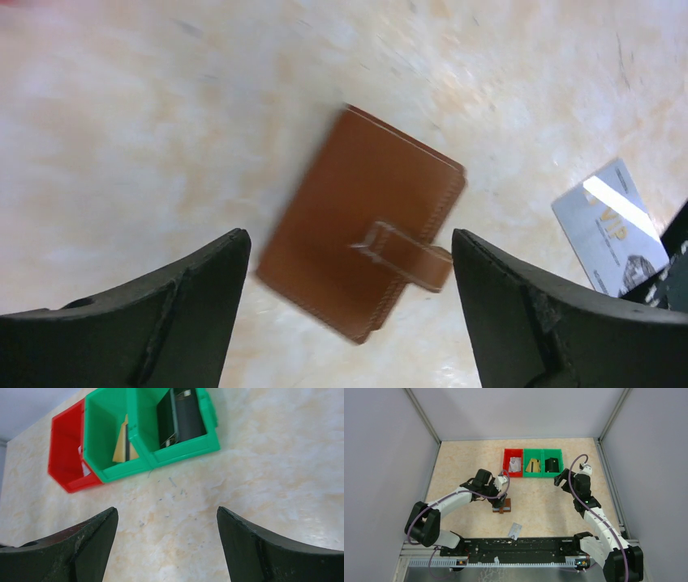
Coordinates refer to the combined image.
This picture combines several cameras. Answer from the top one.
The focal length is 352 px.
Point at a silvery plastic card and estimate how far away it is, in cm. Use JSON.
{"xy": [610, 225], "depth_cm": 22.1}
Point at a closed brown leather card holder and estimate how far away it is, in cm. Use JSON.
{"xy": [361, 222], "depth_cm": 16.7}
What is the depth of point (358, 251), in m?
0.167
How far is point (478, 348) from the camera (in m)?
0.120
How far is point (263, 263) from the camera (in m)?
0.183
